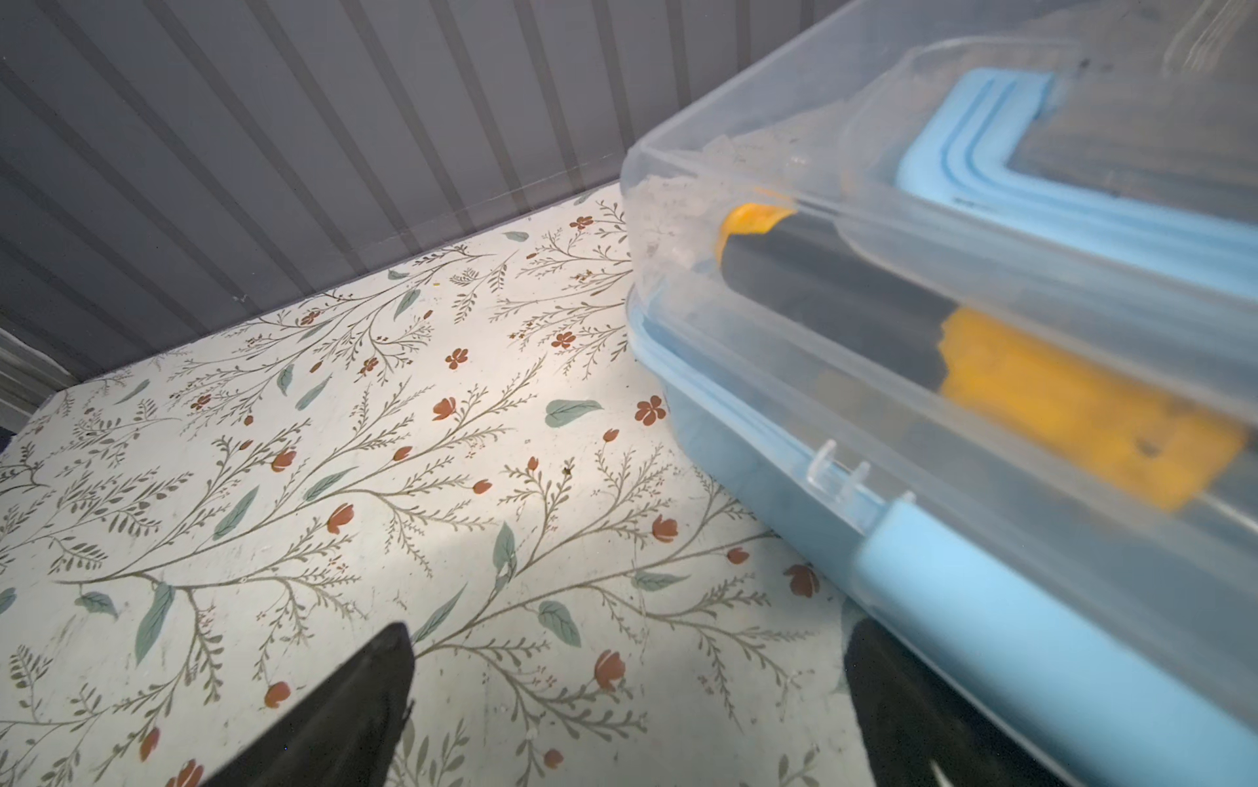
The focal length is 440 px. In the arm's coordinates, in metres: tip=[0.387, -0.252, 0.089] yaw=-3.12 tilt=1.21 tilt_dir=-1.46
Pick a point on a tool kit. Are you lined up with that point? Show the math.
Tool kit: pixel (954, 382)
Where the gripper would land if lowered vertically: (677, 712)
Offset right in the picture: about 0.074 m
Offset up in the picture: about 0.035 m
Picture right, in the arm's axes = (cos(yaw), sin(yaw)) = (cos(-3.12), sin(-3.12)) = (-1.000, -0.022)
Picture up, in the arm's axes = (-sin(yaw), cos(yaw)) = (0.022, -1.000)
Move = offset right * picture right + offset up * picture up = 0.074 * (-1.000, -0.022) + 0.035 * (0.022, -1.000) = (-0.073, -0.037) m
Goal = tip + move = (0.387, -0.252) + (-0.073, -0.037) = (0.314, -0.289) m
Distance to move = sqrt((-0.073)^2 + (-0.037)^2) = 0.082 m
Lined up (within 0.02 m)? 0.082 >= 0.02, so no
